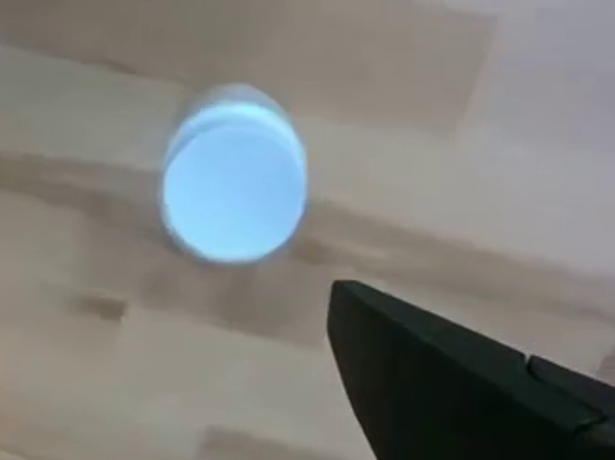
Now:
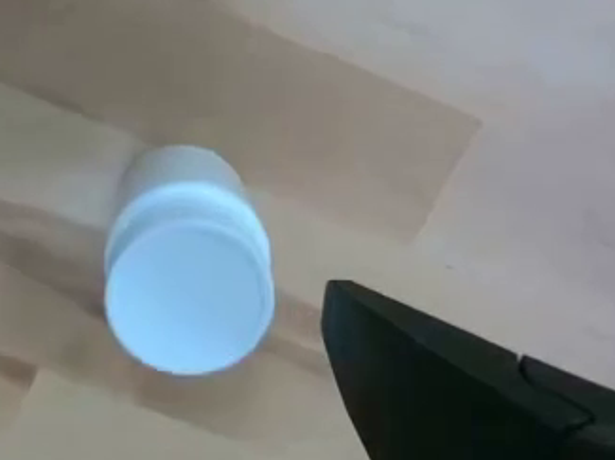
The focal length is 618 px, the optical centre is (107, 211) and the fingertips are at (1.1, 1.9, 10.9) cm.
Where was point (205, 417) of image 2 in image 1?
[282, 330]
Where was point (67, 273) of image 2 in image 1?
[138, 216]
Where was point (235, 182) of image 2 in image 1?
[270, 106]
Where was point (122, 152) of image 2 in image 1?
[172, 101]
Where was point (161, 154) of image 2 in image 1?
[205, 96]
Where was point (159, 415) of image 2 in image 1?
[242, 334]
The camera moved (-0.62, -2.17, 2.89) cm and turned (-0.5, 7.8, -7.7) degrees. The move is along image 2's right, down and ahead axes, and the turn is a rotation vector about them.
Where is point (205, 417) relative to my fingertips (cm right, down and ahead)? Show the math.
Same point in image 1: (282, 330)
Lens distortion: small
Without the rotation = (282, 330) rotated by (0.5, -7.8, 7.7) degrees = (178, 338)
Parallax in y = 338 - 417 = -79 px
Pixels from centre = 338 - 211 = 127 px
Depth = (focal length · move down - pixels from centre · move ahead) / parallax = (618 · (-2.17) - 127 · 2.89) / (-79) = (-1341.06 - 367.03) / (-79) = -1708.09 / (-79) = 21.6 cm
Right of the camera = (x - centre x) · depth / focal length = (205 - 107) · 21.6 / 618 = 3.4 cm
Down from the camera = (y - centre y) · depth / focal length = (417 - 211) · 21.6 / 618 = 7.2 cm
From the fingertips = (right, down, depth) - fingertips = (3.4, 7.2, 21.6) - (1.1, 1.9, 10.9) = (2.3, 5.3, 10.7) cm
Between the fingers? no
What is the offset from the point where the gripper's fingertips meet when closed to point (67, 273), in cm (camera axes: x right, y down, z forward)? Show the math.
Same point in image 1: (138, 216)
Lens distortion: small
Without the rotation = (138, 216) rotated by (0.5, -7.8, 7.7) degrees = (53, 209)
Parallax in y = 209 - 273 = -64 px
Pixels from centre = 209 - 211 = -2 px
Depth = (focal length · move down - pixels from centre · move ahead) / parallax = (618 · (-2.17) - (-2) · 2.89) / (-64) = (-1341.06 - (-5.78)) / (-64) = -1335.28 / (-64) = 20.9 cm
Right of the camera = (x - centre x) · depth / focal length = (67 - 107) · 20.9 / 618 = -1.4 cm
Down from the camera = (y - centre y) · depth / focal length = (273 - 211) · 20.9 / 618 = 2.1 cm
From the fingertips = (right, down, depth) - fingertips = (-1.4, 2.1, 20.9) - (1.1, 1.9, 10.9) = (-2.5, 0.2, 10.0) cm
Between the fingers? no
